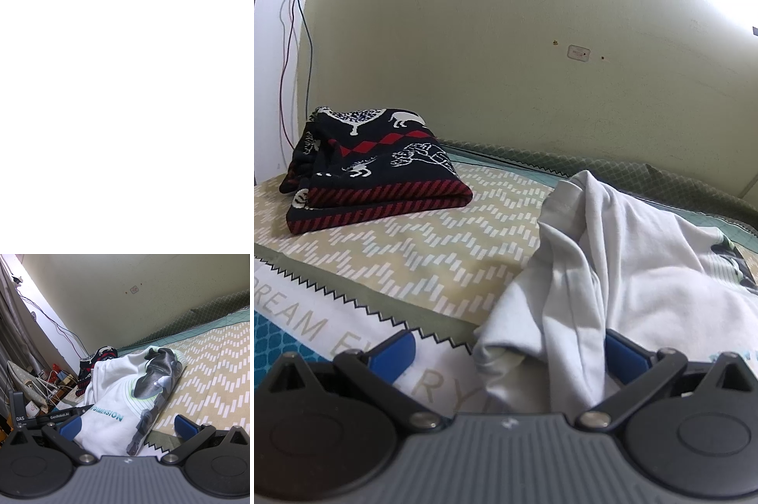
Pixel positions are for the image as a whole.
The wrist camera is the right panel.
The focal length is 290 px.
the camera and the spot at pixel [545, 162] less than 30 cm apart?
no
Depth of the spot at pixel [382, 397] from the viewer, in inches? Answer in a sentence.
The camera sees the spot at pixel [382, 397] at a depth of 2.6 in.
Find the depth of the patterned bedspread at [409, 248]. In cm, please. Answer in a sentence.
From the viewpoint of this photo, the patterned bedspread at [409, 248] is 22.7 cm away.
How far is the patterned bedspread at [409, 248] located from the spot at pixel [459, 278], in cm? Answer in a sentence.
From the patterned bedspread at [409, 248] to the spot at pixel [459, 278] it is 5.4 cm.
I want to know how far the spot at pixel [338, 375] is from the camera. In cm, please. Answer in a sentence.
In this image, the depth of the spot at pixel [338, 375] is roughly 8.0 cm.
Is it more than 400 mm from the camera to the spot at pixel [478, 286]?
no
